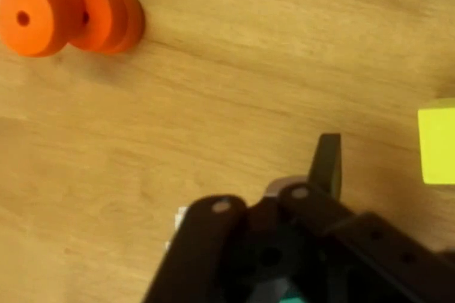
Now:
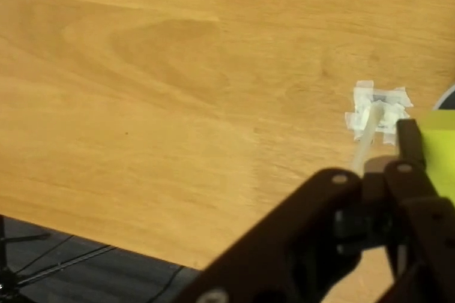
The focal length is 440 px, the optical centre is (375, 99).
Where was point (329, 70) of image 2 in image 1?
[148, 190]
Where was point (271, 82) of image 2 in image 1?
[84, 197]
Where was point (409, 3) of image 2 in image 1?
[237, 123]
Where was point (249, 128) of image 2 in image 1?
[59, 248]
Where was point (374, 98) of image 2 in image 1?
hidden
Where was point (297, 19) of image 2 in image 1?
[113, 128]
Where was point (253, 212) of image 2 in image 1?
out of view
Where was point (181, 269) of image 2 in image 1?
out of view
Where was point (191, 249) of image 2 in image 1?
out of view
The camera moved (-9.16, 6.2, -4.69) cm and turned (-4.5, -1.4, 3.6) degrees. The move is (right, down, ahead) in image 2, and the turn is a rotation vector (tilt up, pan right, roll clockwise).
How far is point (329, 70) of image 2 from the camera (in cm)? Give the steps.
In image 1: (148, 190)
Lens distortion: small
Without the rotation = (148, 190) rotated by (4.5, 1.4, -3.6) degrees = (169, 167)
Parallax in x = 169 − 329 = -160 px
Pixels from centre = 169 − 375 = -206 px
Depth = (focal length × move right − pixels from centre × move ahead) / parallax = (440 × (-9.16) − (-206) × (-4.69)) / (-160) = (-4030.4 − 966.14) / (-160) = -4996.54 / (-160) = 31.2 cm
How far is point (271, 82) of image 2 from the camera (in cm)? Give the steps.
In image 1: (84, 197)
Lens distortion: small
Without the rotation = (84, 197) rotated by (4.5, 1.4, -3.6) degrees = (109, 177)
Parallax in x = 109 − 271 = -162 px
Pixels from centre = 109 − 375 = -266 px
Depth = (focal length × move right − pixels from centre × move ahead) / parallax = (440 × (-9.16) − (-266) × (-4.69)) / (-162) = (-4030.4 − 1247.54) / (-162) = -5277.94 / (-162) = 32.6 cm
